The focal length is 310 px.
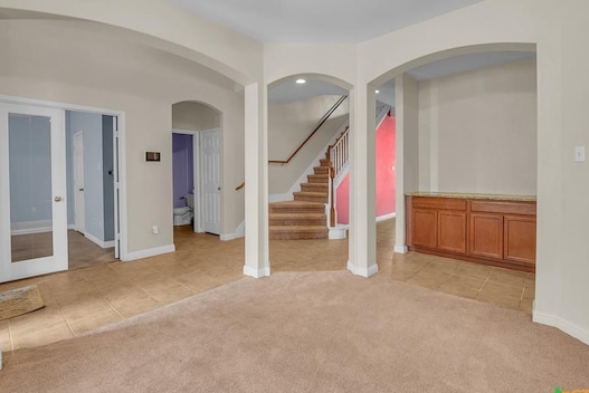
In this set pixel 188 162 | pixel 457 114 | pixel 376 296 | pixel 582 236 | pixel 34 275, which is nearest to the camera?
pixel 582 236

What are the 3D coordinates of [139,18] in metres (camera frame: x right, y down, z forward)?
(-1.31, -1.50, 2.48)

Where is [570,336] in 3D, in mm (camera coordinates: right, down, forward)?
(2068, 1045, 2407)

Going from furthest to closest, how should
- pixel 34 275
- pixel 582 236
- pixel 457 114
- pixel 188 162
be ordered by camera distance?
pixel 188 162 > pixel 457 114 > pixel 34 275 > pixel 582 236

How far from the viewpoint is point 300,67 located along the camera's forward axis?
3618 mm

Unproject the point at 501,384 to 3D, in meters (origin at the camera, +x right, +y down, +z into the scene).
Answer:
(1.19, 1.08, 1.86)

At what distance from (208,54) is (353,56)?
1727 millimetres

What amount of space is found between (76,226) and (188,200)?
91.6 inches

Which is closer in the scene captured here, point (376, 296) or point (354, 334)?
point (354, 334)

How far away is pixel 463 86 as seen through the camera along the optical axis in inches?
185

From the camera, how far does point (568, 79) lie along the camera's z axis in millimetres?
2355

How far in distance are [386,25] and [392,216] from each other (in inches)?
232

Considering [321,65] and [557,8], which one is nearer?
[557,8]

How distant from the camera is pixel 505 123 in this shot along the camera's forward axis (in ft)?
14.4

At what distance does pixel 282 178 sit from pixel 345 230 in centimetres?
196

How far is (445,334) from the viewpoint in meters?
2.42

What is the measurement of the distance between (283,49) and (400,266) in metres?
3.14

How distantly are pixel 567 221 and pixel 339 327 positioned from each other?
1954 mm

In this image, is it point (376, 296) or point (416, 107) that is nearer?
point (376, 296)

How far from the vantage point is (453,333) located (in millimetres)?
2438

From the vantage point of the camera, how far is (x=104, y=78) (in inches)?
155

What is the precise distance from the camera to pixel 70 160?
5804 mm

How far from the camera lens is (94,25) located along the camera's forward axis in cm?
231
